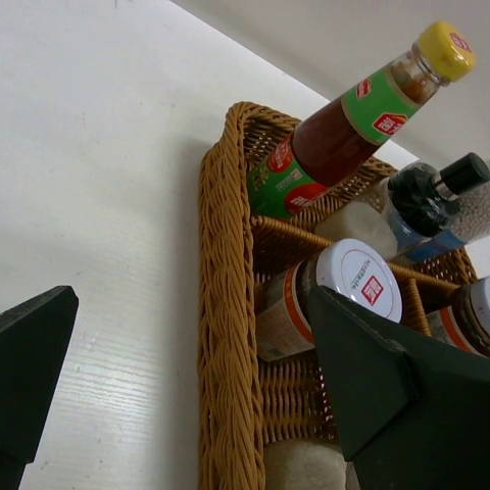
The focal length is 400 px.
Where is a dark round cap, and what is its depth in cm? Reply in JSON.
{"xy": [468, 174], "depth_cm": 28.3}
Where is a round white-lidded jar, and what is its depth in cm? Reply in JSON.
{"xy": [349, 265], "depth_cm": 23.4}
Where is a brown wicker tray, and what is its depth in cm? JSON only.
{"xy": [256, 403], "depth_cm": 21.1}
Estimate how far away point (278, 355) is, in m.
0.273
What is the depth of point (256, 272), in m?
0.326
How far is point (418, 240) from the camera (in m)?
0.318
